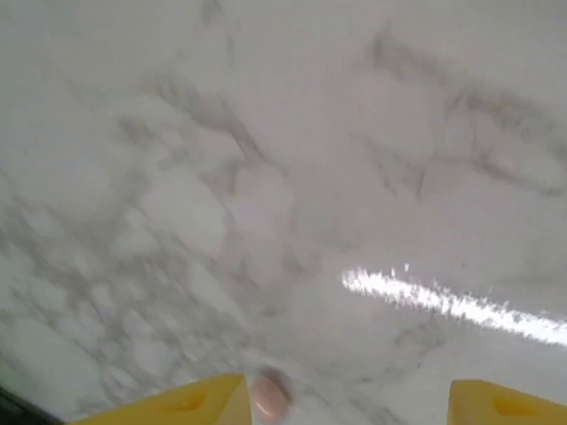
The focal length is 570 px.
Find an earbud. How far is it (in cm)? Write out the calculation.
Position in the image: (270, 395)
Edges: (262, 371), (279, 422)
Size in the image = sqrt((279 - 262)**2 + (422 - 371)**2) = 54 px
Real size ~ 2.5 cm
Depth = focal length * real size / size in the image = 570 * 2.5 / 54 = 26.4 cm
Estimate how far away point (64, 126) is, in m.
0.319
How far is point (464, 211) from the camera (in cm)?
20.9
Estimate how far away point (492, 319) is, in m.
0.212
